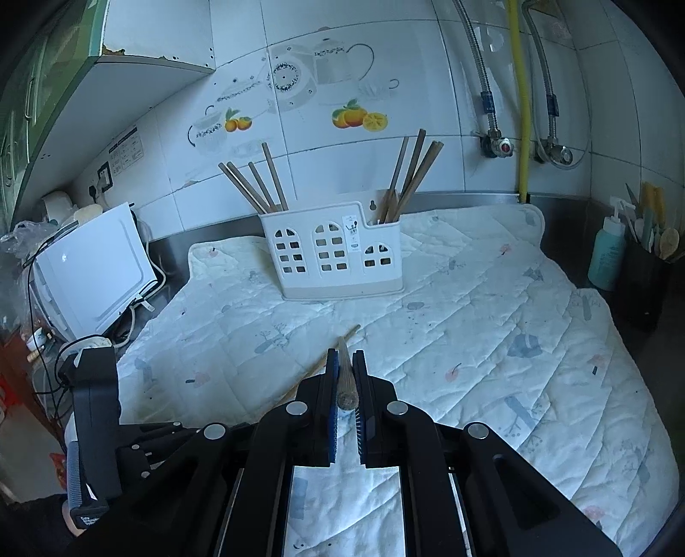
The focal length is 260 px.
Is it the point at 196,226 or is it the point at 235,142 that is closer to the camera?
the point at 235,142

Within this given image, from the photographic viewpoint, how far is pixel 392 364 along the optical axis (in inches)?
10.51

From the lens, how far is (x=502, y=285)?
348 mm

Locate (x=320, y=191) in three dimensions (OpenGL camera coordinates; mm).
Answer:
(-42, 196, -491)

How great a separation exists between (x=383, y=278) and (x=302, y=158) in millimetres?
286

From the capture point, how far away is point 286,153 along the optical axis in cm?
45.7

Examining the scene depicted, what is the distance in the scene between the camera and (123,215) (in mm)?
464

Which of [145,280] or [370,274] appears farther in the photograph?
[145,280]

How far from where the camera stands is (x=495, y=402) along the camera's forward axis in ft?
0.64

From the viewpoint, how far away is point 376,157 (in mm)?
438

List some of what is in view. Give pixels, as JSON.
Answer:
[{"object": "teal bottle", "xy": [605, 253]}, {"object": "white appliance", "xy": [93, 270]}, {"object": "dark utensil pot", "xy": [646, 282]}]

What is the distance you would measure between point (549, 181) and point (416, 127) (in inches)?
11.59

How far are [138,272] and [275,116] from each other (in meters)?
0.50

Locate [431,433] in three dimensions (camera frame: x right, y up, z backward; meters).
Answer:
(0.025, -0.040, -0.064)

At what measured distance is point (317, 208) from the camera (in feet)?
1.07

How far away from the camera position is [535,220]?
0.39 meters

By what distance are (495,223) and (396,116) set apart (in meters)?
0.27
